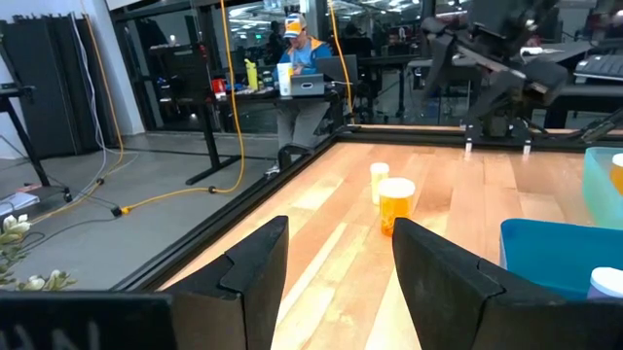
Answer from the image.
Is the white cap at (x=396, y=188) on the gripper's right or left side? Going by the photo, right.
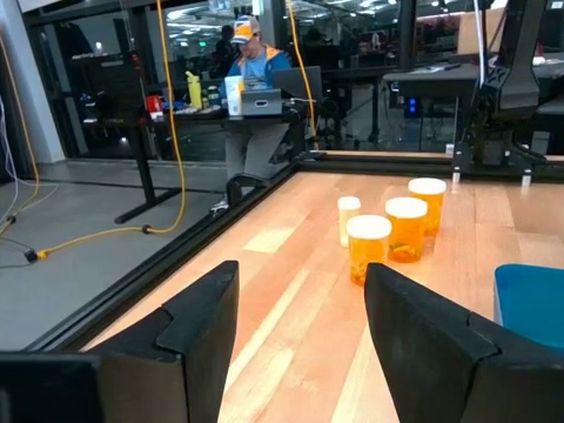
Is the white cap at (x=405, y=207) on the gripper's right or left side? Going by the photo, right.
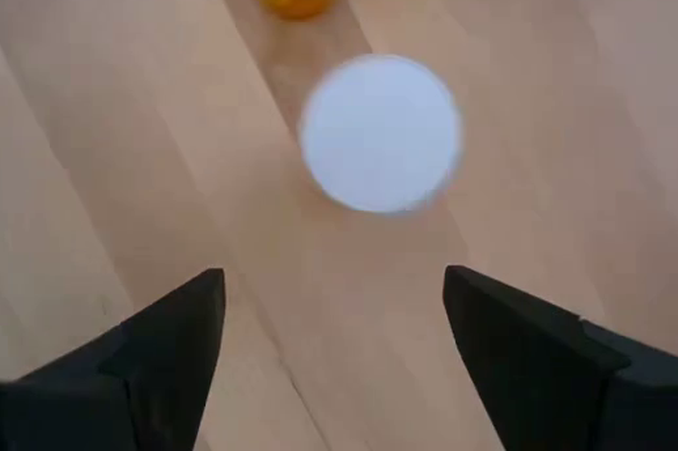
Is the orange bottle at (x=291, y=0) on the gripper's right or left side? Going by the photo, left.
